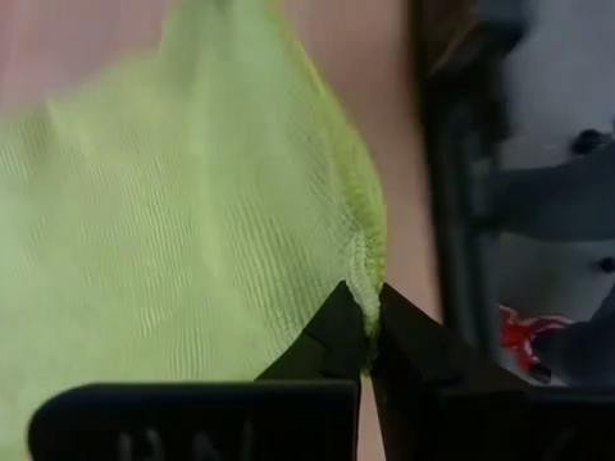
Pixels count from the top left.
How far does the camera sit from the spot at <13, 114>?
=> 7.5 inches
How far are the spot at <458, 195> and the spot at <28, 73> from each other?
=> 8.1 inches
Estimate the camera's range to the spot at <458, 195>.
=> 7.5 inches
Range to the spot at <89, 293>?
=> 6.8 inches
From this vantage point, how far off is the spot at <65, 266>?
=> 6.9 inches
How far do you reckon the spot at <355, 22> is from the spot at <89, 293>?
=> 7.1 inches
